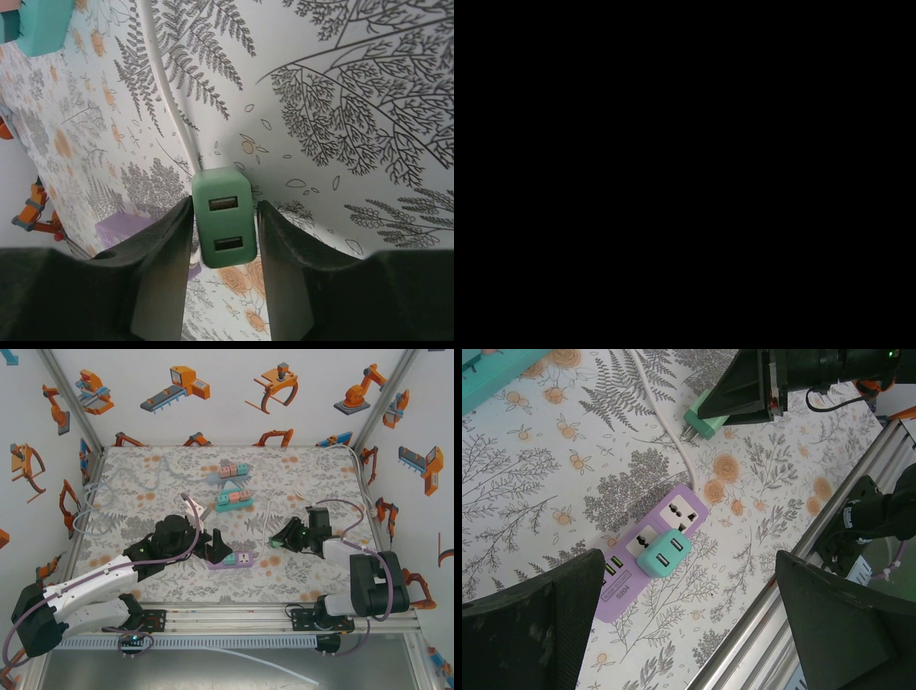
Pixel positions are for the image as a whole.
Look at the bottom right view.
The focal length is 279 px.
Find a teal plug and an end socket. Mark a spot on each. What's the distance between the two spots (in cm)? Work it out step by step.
Teal plug: at (663, 553), depth ~ 23.3 cm
End socket: at (684, 515), depth ~ 30.1 cm
Gap in the image plane ~ 3.8 cm
Depth gap = 30.1 - 23.3 = 6.8 cm
Straight-line distance = sqrt(gap in the image plane**2 + depth gap**2) = sqrt(3.8**2 + 6.8**2) = 7.8 cm
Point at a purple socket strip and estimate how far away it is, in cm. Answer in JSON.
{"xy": [620, 587], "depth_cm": 25.8}
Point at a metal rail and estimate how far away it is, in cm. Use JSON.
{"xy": [811, 536], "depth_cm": 41.5}
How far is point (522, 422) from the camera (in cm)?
28.1
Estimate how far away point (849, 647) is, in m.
0.078
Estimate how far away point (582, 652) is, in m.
0.120
